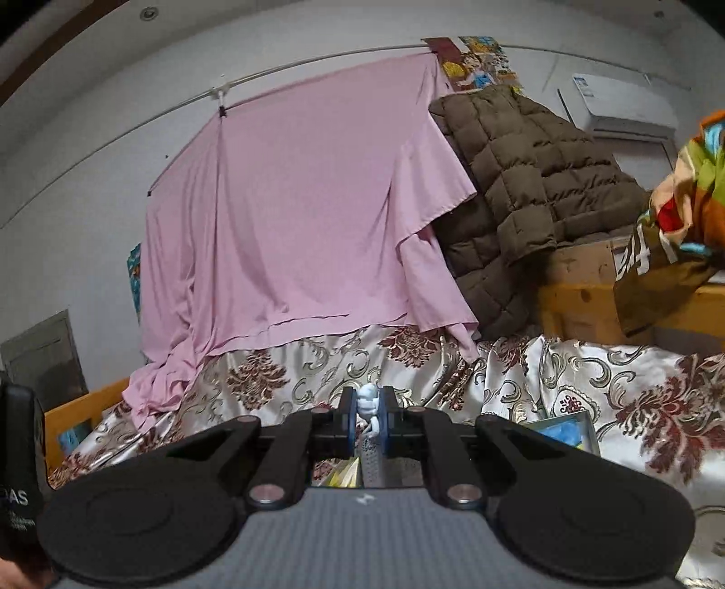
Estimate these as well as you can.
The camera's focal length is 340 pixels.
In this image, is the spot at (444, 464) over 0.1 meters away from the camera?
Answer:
No
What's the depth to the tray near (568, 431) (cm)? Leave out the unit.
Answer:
32.9
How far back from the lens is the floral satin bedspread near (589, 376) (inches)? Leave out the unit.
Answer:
15.3
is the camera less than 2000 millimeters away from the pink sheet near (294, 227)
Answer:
Yes
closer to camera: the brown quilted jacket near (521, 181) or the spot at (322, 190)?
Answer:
brown quilted jacket near (521, 181)
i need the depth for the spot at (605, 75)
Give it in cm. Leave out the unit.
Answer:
114.1
